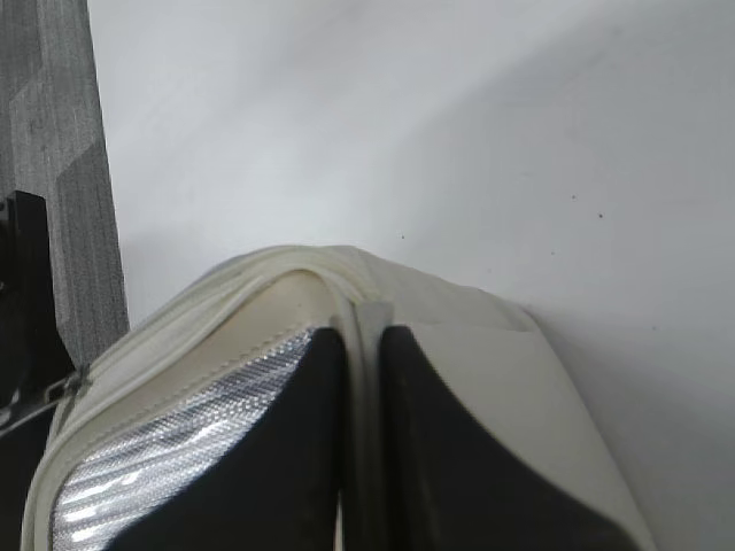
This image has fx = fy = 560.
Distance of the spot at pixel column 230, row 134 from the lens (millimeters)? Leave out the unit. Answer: 332
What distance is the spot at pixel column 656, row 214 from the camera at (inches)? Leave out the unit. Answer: 7.3
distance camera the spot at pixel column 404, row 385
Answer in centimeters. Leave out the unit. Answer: 9.2
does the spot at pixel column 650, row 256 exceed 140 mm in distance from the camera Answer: yes
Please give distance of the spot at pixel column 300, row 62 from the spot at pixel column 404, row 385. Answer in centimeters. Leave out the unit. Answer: 25.3
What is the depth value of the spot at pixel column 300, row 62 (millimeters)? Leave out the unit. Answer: 307
